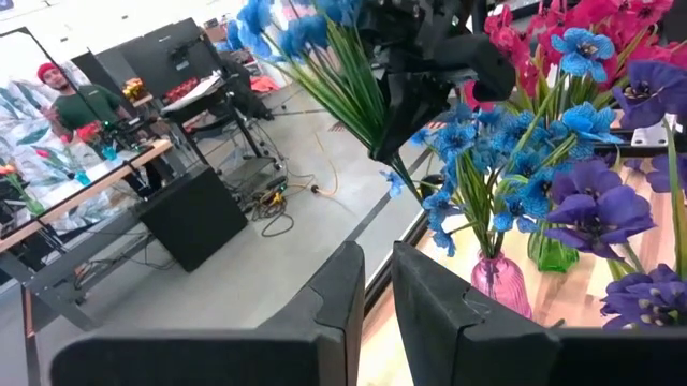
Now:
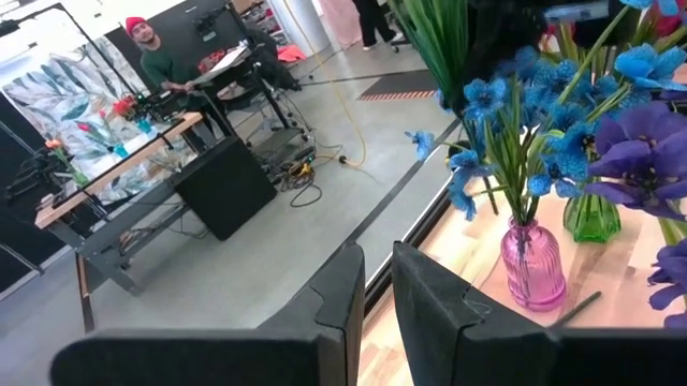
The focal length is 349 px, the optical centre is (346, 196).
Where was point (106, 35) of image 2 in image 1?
[73, 60]
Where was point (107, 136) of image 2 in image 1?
[68, 162]
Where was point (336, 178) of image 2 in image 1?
[308, 207]
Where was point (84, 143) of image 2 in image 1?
[40, 169]
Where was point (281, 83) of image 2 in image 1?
[254, 112]
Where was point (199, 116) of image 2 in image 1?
[168, 143]
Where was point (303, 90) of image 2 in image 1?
[275, 120]
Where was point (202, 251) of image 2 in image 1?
[167, 283]
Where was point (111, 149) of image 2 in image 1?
[71, 176]
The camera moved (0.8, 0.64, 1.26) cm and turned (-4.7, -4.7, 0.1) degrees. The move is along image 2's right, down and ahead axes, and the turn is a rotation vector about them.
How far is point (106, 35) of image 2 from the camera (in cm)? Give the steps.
Match in image 1: (73, 60)
Lens distortion: small
With the camera's turn undone = (73, 60) rotated by (4.7, 4.7, -0.1) degrees = (108, 36)
Shift in x = 108 - 106 = 2 px, too small to triangulate
Depth ≈ 325.3 cm
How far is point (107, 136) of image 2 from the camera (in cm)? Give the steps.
Match in image 1: (68, 162)
Lens distortion: small
With the camera's turn undone = (68, 162) rotated by (4.7, 4.7, -0.1) degrees = (109, 136)
Shift in x = 109 - 107 = 2 px, too small to triangulate
Depth ≈ 254.1 cm
